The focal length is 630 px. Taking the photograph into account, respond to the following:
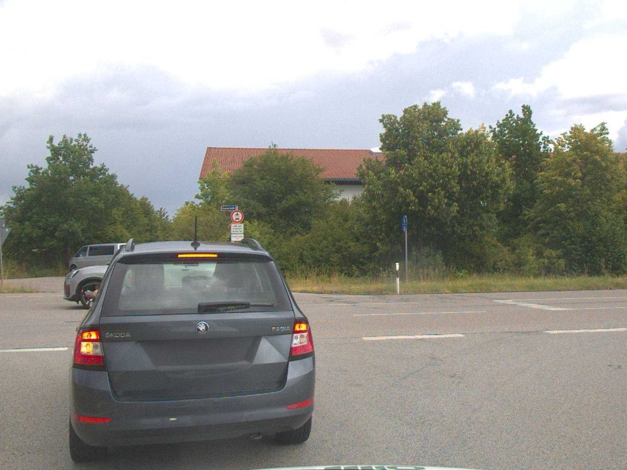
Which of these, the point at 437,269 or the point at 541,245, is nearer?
the point at 437,269

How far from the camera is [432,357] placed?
8.17m

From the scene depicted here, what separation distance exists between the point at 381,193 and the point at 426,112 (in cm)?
472

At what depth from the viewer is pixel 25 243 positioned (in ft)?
138

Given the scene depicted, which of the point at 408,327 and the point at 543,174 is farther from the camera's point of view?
the point at 543,174

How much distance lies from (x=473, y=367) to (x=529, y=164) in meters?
33.6

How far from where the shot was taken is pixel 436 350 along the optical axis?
8547 mm

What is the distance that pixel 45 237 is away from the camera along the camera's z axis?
141ft

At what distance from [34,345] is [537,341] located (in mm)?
7523

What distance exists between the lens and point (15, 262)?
42.7 m

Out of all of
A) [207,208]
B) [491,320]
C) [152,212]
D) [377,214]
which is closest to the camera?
[491,320]

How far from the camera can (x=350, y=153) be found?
189ft

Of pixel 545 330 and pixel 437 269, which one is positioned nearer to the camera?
pixel 545 330

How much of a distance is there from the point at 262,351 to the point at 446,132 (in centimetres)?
2840

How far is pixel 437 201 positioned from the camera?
28.2 metres

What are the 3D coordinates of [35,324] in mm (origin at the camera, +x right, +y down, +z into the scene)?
(-5516, 1700, 12845)

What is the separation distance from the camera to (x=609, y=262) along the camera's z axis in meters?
29.6

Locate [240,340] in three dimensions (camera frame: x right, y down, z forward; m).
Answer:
(-0.43, 0.59, 3.77)

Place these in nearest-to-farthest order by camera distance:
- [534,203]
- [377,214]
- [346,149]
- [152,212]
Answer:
[377,214], [534,203], [346,149], [152,212]

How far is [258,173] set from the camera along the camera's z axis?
36.5 m

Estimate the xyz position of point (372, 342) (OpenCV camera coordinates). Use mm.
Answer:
(884, 1515, 9364)

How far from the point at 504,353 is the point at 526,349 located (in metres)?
0.41

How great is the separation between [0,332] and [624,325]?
11.0m
